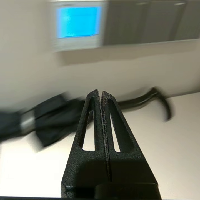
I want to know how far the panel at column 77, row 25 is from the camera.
Roughly 12.4 in.
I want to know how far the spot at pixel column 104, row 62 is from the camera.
Roughly 16.1 in.
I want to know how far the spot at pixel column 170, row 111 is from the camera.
Roughly 18.4 in.
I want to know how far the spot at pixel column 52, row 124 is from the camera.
Roughly 14.2 in.
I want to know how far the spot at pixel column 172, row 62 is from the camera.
Roughly 19.0 in.
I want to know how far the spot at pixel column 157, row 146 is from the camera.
Roughly 16.1 in.
